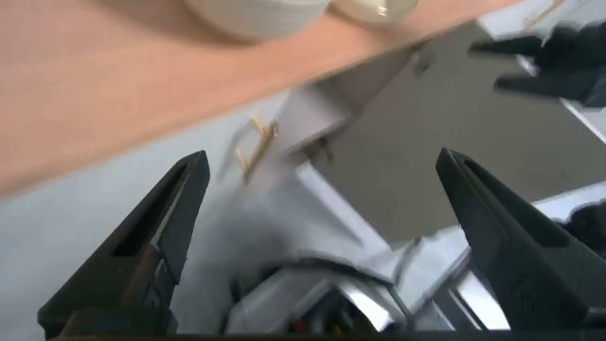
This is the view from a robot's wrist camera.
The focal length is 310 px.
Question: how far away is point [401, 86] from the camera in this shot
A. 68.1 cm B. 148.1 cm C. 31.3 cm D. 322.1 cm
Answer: A

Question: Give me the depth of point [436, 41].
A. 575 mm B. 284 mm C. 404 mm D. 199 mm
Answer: A

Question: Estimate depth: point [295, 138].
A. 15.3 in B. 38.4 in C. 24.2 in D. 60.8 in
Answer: C

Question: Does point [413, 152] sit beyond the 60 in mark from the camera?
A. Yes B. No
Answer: B

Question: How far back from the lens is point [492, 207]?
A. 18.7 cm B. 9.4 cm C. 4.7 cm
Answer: B

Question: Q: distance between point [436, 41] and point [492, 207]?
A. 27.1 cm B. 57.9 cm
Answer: B

